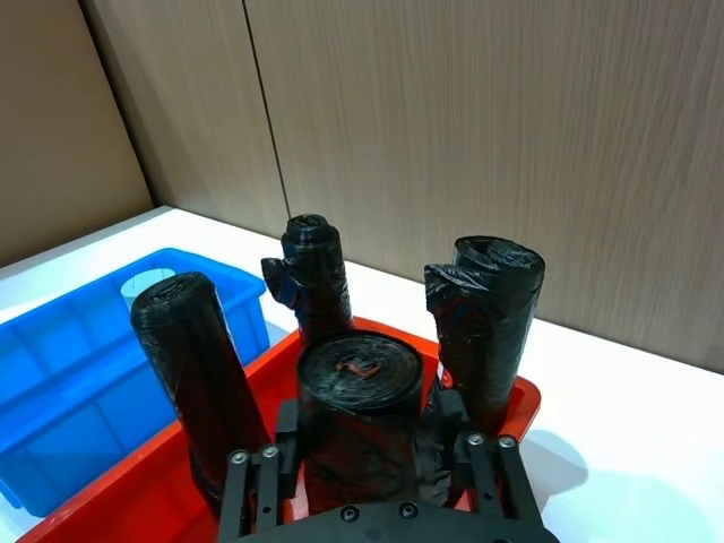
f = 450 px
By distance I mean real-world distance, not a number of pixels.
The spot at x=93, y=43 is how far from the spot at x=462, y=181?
Around 69.7 centimeters.
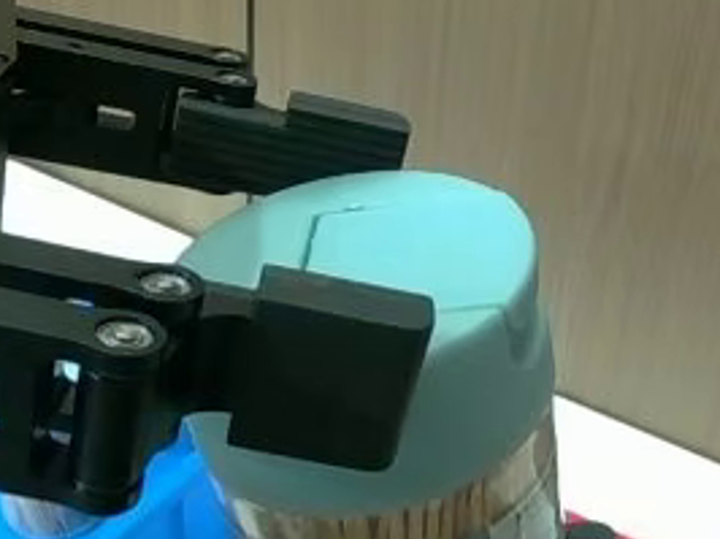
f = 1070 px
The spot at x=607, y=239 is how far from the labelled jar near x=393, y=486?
Around 45.4 centimeters.
